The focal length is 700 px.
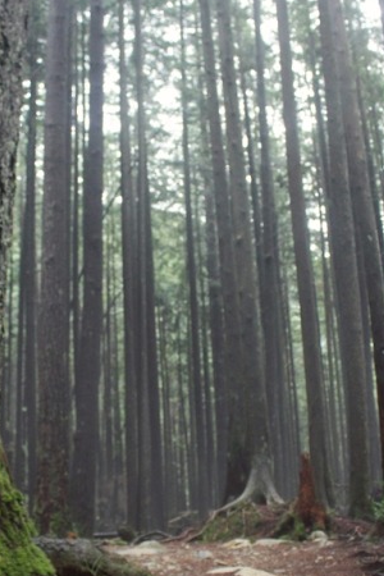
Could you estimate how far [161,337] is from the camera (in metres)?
26.5

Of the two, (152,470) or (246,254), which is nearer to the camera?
(246,254)

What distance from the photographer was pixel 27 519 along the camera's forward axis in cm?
296

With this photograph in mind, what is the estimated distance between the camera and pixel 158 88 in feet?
65.2

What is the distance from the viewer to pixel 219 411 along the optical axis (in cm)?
1992

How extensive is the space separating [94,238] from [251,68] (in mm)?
10468

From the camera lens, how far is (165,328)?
89.7ft

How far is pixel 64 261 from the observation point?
9.13 meters

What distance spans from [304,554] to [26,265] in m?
10.7

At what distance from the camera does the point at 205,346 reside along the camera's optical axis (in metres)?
22.4

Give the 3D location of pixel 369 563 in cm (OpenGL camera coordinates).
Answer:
(151, -235, -592)

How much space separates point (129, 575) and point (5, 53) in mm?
3044

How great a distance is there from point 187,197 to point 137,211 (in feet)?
7.73

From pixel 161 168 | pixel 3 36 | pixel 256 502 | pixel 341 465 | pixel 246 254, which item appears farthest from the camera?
pixel 341 465

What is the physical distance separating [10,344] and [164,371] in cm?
741

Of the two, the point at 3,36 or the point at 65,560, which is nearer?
the point at 3,36

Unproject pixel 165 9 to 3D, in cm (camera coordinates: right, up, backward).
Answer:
(-70, 729, -1861)

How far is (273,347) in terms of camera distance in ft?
59.2

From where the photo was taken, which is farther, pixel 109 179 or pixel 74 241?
pixel 109 179

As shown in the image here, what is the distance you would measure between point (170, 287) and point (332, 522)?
1794 cm

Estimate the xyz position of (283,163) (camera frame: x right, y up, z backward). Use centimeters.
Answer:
(298, 406, -2315)

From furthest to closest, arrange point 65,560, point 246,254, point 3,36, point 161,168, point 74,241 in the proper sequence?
1. point 161,168
2. point 74,241
3. point 246,254
4. point 65,560
5. point 3,36

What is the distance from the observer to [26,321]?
16.4 metres
